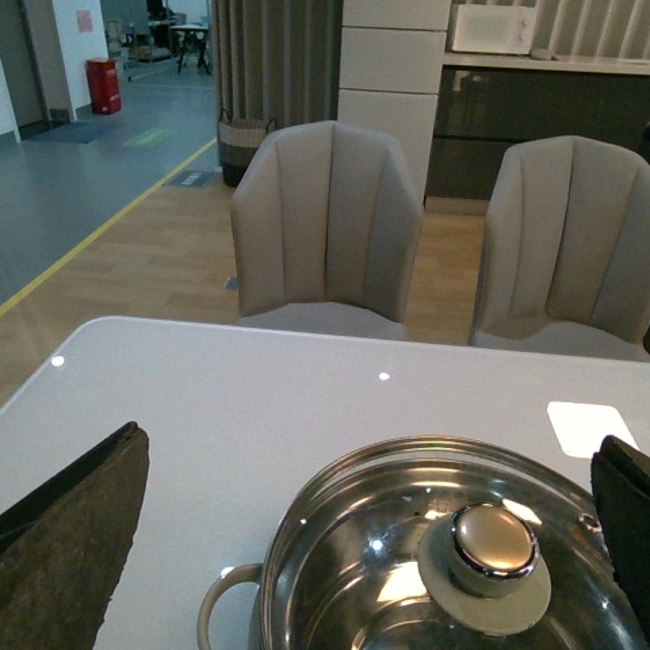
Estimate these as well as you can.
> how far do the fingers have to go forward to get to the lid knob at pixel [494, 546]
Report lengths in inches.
4.1 inches along the approach axis.
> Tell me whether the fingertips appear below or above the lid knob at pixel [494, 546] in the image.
The fingertips appear above the lid knob at pixel [494, 546] in the image.
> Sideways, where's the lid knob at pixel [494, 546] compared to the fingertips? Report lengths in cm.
For the lid knob at pixel [494, 546]: 8.1 centimeters right.
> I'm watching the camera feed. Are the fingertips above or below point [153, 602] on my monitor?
In the picture, the fingertips are above point [153, 602].
